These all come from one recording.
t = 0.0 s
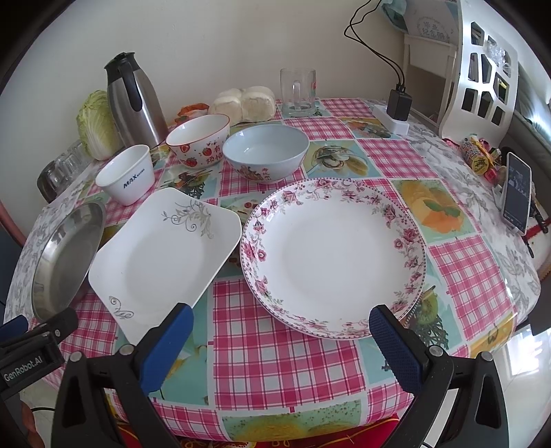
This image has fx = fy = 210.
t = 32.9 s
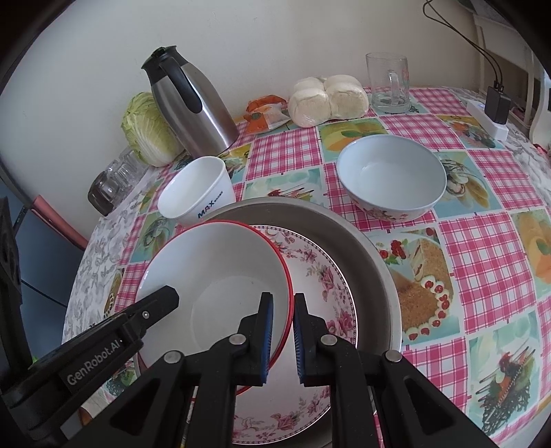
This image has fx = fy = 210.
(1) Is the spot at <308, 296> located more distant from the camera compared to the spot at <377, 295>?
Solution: Yep.
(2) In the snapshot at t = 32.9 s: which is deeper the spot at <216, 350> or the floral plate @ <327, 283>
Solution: floral plate @ <327, 283>
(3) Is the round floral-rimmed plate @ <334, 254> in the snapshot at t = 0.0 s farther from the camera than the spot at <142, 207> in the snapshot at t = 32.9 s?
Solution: Nope.
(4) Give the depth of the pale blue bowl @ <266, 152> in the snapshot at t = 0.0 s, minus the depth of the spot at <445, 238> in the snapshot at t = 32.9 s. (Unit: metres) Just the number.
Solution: 0.114
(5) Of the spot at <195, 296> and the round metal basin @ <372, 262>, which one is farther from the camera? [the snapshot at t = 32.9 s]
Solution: spot at <195, 296>
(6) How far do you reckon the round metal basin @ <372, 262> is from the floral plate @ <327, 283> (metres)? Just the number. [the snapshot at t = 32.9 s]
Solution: 0.037
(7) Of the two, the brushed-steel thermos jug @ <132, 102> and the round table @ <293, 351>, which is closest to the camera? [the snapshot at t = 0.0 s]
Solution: round table
